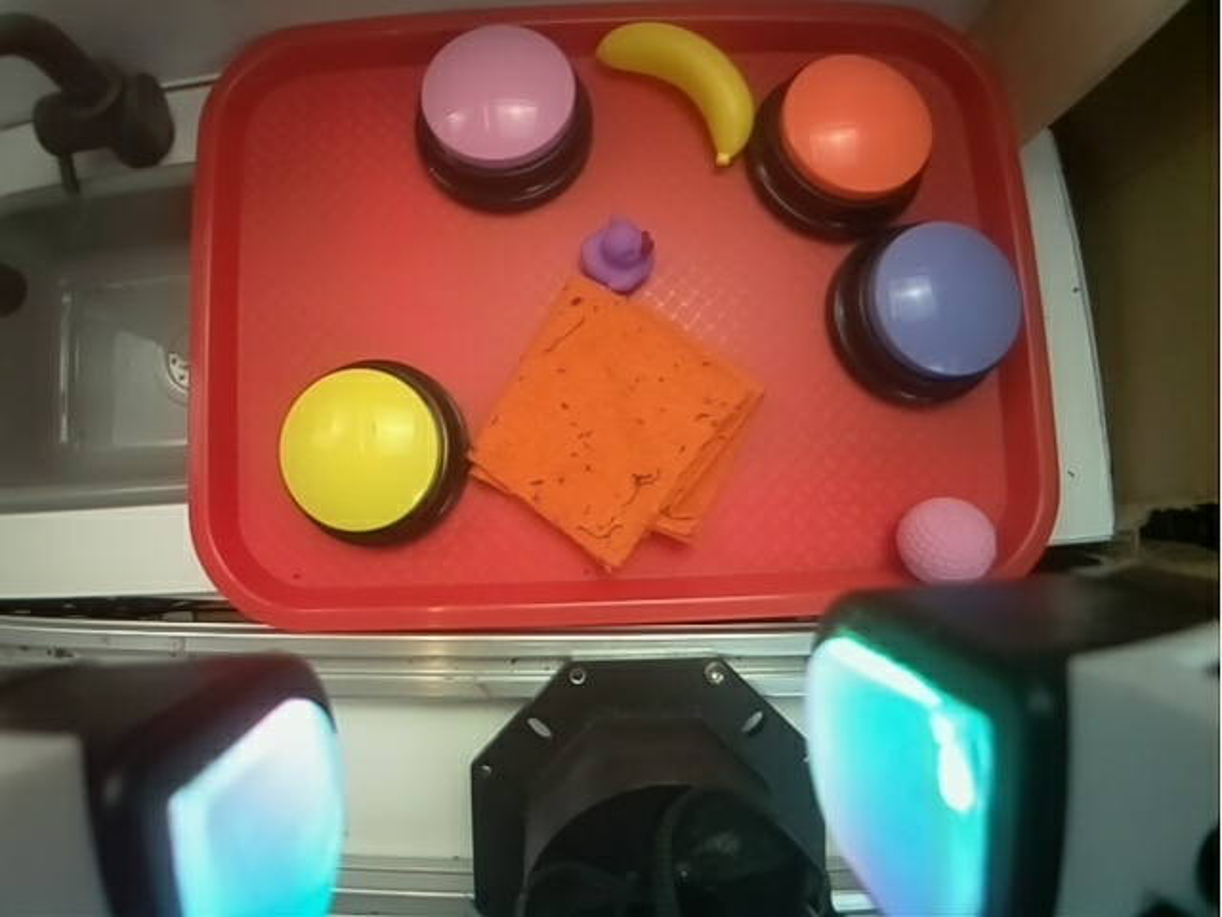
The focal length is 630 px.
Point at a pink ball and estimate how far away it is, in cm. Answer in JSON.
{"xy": [946, 541], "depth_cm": 27.5}
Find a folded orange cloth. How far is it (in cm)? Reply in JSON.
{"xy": [615, 426], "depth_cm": 27.8}
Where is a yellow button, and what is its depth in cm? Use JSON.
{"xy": [365, 449], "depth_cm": 26.3}
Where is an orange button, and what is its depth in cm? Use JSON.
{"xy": [854, 125], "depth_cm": 27.2}
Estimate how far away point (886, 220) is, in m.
0.294
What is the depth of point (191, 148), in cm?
31.3
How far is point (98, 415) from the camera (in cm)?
30.1
